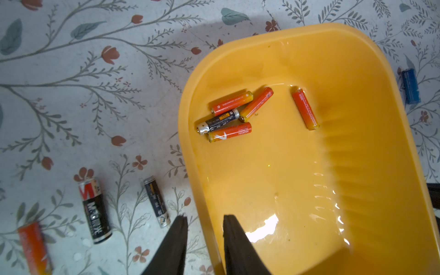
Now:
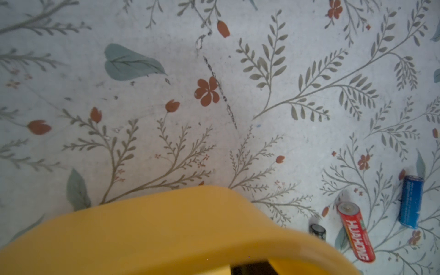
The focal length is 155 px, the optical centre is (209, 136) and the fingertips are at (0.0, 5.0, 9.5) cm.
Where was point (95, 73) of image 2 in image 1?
[218, 22]
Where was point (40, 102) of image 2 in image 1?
[195, 38]
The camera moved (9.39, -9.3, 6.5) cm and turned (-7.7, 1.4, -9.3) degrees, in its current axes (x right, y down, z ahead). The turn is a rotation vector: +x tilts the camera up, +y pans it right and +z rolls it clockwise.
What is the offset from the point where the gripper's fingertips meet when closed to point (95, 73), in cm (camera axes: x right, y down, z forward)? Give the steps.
In image 1: (218, 22)
Lens distortion: small
With the camera's turn undone = (218, 22) rotated by (7.7, -1.4, 9.3) degrees = (237, -10)
Shift in x = 237 − 95 = 142 px
Pixels from centre = 237 − 209 = 28 px
Depth = (focal length × move right − pixels from centre × move ahead) / shift = (155 × 9.39 − 28 × 6.5) / 142 = (1455.45 − 182) / 142 = 1273.45 / 142 = 9.0 cm
Right of the camera ≈ -6.6 cm
Down from the camera ≈ -3.4 cm
From the fingertips = (right, down, depth) − fingertips = (-6.6, -3.4, 9.0) − (0.0, 5.0, 9.5) = (-6.6, -8.4, -0.5) cm
If I closed now, would that point be between the fingertips? no
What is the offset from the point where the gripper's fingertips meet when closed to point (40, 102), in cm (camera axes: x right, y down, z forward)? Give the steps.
In image 1: (195, 38)
Lens distortion: small
With the camera's turn undone = (195, 38) rotated by (7.7, -1.4, 9.3) degrees = (209, 4)
Shift in x = 209 − 40 = 169 px
Pixels from centre = 209 − 209 = 0 px
Depth = (focal length × move right − pixels from centre × move ahead) / shift = (155 × 9.39 − 0 × 6.5) / 169 = (1455.45 − 0) / 169 = 1455.45 / 169 = 8.6 cm
Right of the camera = (x − centre x) × depth / focal length = (40 − 209) × 8.6 / 155 = -9.4 cm
Down from the camera = (y − centre y) × depth / focal length = (102 − 136) × 8.6 / 155 = -1.9 cm
From the fingertips = (right, down, depth) − fingertips = (-9.4, -1.9, 8.6) − (0.0, 5.0, 9.5) = (-9.4, -6.9, -0.9) cm
If I closed now, would that point be between the fingertips? no
